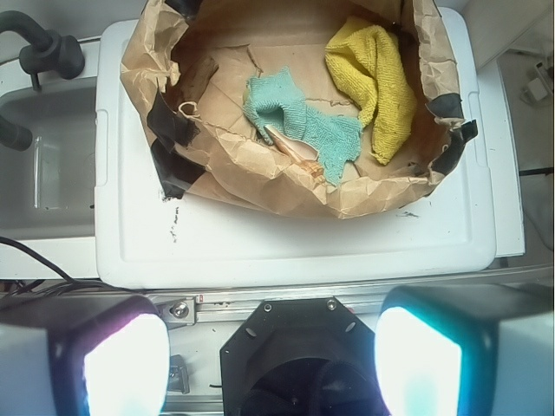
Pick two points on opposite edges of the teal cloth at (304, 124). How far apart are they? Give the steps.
True size ≈ 13.2 cm
Edge pixels: (247, 82), (352, 160)
Size in the image = √((352 − 247)² + (160 − 82)²) = 131 px
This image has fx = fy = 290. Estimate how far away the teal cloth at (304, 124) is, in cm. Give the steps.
Distance from the camera = focal length × true size ÷ size in the image = 290 × 13.2 ÷ 131 = 29.2 cm
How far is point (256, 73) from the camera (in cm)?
30.4
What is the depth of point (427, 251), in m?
0.281
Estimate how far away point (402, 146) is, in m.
0.274
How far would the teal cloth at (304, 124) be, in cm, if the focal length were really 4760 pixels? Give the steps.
Distance from the camera = focal length × true size ÷ size in the image = 4760 × 13.2 ÷ 131 = 479.6 cm
